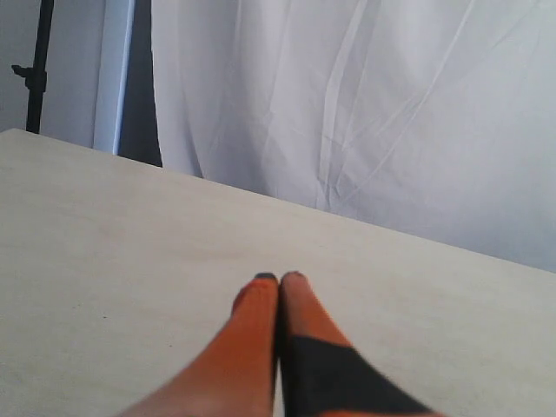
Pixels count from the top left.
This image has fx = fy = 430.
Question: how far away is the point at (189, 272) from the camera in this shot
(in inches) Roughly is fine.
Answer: 18 inches

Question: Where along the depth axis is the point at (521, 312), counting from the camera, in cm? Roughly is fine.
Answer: 57 centimetres

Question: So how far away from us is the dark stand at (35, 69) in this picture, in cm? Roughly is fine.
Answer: 92 centimetres

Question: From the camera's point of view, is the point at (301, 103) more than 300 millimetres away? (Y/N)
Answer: Y

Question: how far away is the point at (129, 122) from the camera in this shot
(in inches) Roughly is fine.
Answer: 43 inches

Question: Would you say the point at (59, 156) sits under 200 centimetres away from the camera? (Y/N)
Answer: Y

